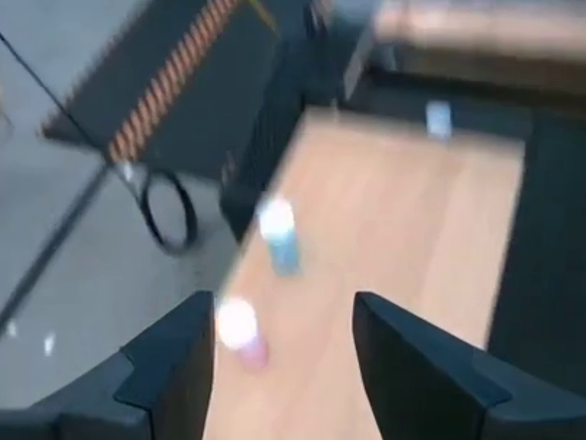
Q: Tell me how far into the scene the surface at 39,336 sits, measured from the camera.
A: roughly 59.1 in
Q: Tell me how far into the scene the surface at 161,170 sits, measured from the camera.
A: roughly 61.3 in
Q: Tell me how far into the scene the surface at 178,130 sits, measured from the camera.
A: roughly 75.5 in
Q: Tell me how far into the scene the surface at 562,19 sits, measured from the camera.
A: roughly 27.9 in
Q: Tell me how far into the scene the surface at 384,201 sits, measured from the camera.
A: roughly 16.1 in
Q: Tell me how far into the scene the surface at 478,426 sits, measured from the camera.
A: roughly 2.5 in
